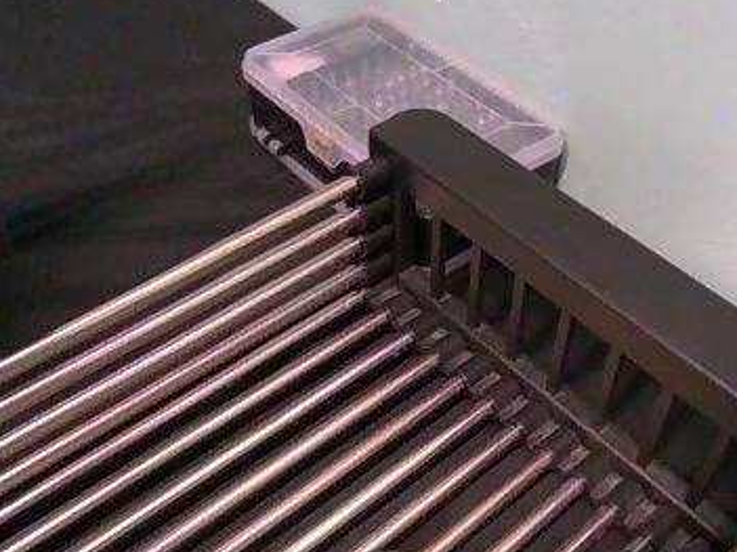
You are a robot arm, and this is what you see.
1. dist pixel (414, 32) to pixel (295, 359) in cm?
20.6
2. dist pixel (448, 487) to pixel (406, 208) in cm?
11.6
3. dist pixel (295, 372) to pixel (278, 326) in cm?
2.0
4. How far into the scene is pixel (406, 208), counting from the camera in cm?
34.5
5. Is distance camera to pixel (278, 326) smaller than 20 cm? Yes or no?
no
